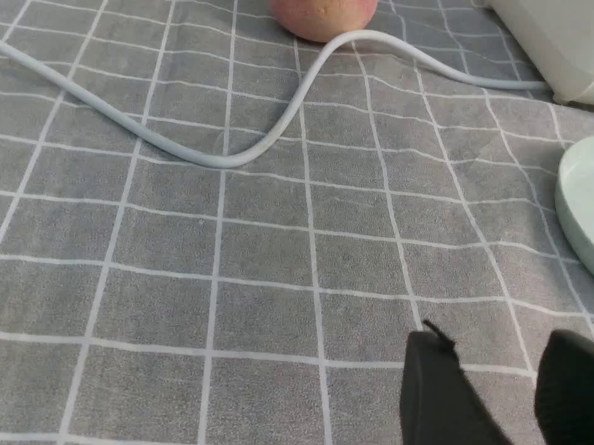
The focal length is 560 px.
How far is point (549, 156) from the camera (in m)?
0.37
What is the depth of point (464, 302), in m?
0.27
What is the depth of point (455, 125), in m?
0.38
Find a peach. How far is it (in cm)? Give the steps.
Location: (316, 19)
Edge pixels: (278, 21), (369, 21)
Apparent size = 369 - 278 = 91 px
Real size: about 6.6 cm
Depth = focal length * real size / apparent size = 560 * 6.6 / 91 = 40.6 cm
